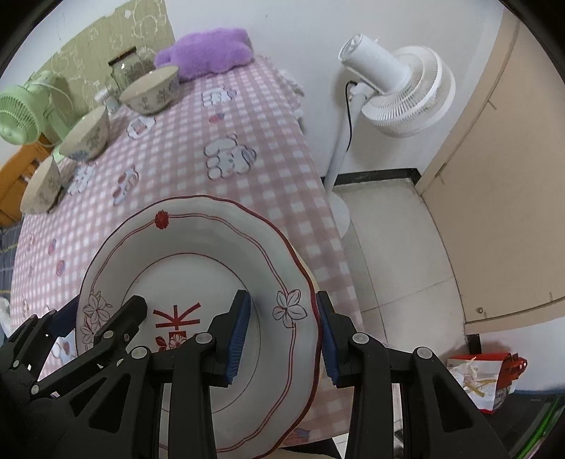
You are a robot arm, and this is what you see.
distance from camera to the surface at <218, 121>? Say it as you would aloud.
Twenty-eight centimetres.
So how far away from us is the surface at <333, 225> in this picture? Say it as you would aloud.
Twenty-one centimetres.
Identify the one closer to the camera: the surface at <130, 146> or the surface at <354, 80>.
The surface at <130, 146>.
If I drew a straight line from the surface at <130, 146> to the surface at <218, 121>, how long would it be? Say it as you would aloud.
Sixteen centimetres.
